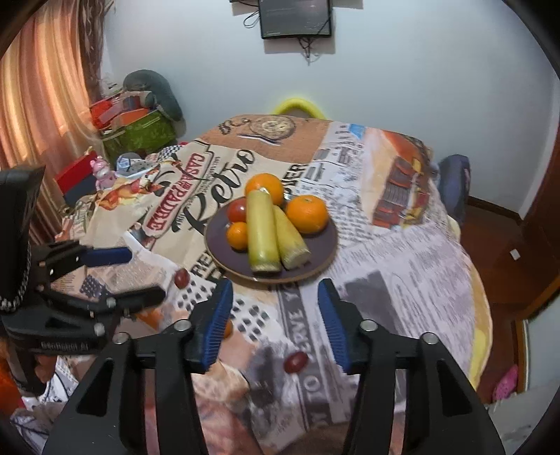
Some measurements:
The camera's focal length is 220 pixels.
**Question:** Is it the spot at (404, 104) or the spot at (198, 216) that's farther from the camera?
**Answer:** the spot at (404, 104)

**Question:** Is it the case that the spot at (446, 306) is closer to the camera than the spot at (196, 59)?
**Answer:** yep

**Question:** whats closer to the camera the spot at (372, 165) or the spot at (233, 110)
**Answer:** the spot at (372, 165)

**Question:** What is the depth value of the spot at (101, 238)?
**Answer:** 14 inches

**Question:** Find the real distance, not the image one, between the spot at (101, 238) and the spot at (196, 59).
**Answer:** 54 inches

